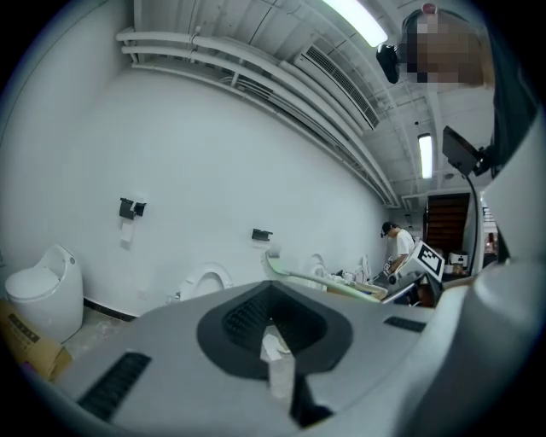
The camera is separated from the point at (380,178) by two hundred twenty-four centimetres.
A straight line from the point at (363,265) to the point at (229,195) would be two hundred eighty centimetres long.
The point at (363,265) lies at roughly two hundred twenty-six centimetres from the camera.
